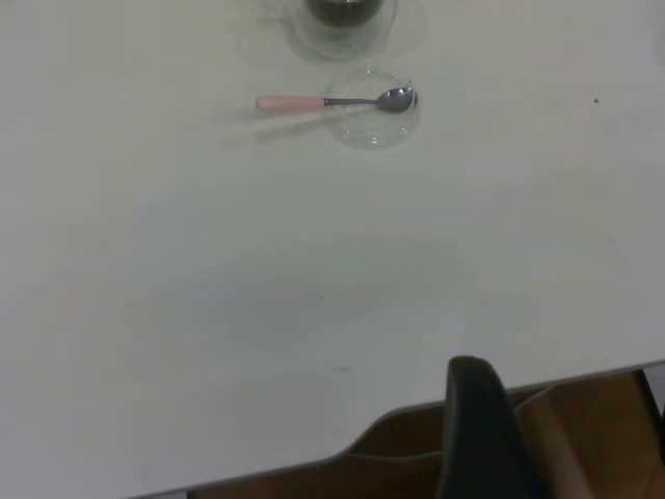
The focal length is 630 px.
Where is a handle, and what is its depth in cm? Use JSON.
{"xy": [266, 103], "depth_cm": 57.0}
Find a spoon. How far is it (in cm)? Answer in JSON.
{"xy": [393, 101], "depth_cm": 57.2}
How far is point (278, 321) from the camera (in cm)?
48.7
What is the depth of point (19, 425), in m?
0.452
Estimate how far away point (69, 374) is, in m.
0.468
